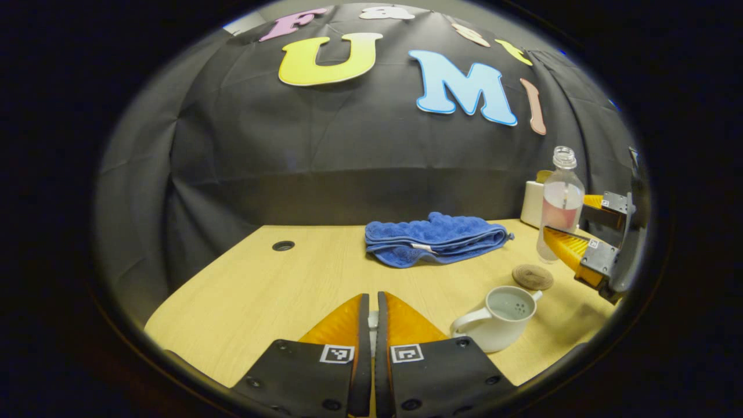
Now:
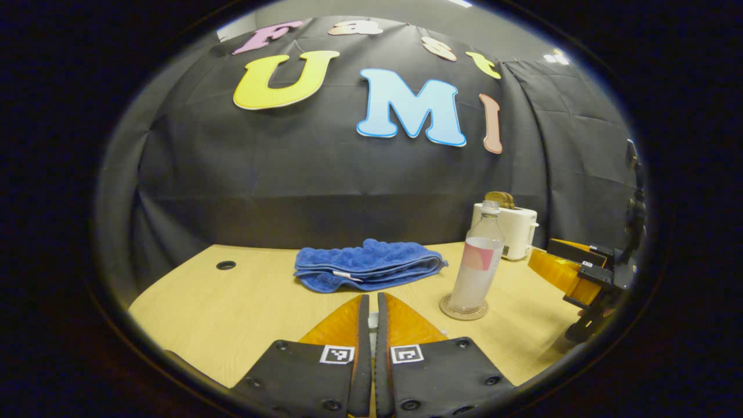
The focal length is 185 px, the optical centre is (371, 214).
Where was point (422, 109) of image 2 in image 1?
[474, 89]
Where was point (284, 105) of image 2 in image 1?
[339, 80]
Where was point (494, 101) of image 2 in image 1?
[533, 86]
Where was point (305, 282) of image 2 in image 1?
[379, 257]
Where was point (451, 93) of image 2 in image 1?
[496, 76]
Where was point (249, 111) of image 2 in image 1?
[300, 87]
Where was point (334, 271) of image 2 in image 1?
[413, 244]
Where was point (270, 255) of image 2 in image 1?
[331, 232]
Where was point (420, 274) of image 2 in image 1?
[488, 247]
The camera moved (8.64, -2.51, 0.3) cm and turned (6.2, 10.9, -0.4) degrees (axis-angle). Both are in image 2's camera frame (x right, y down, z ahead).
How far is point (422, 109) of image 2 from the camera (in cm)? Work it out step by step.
Match in image 1: (474, 89)
Lens distortion: too large to triangulate
Estimated depth ≈ 50.9 cm
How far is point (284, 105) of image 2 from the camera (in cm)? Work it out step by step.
Match in image 1: (339, 80)
Lens distortion: too large to triangulate
Estimated depth ≈ 41.8 cm
